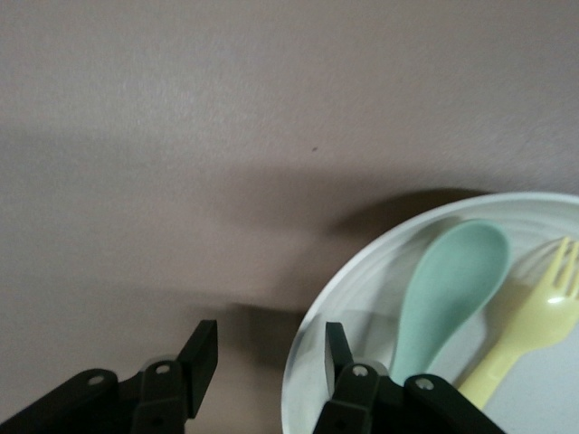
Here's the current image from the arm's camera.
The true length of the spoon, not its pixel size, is 6.9 cm.
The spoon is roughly 3.2 cm across.
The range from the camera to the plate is 17.9 cm.
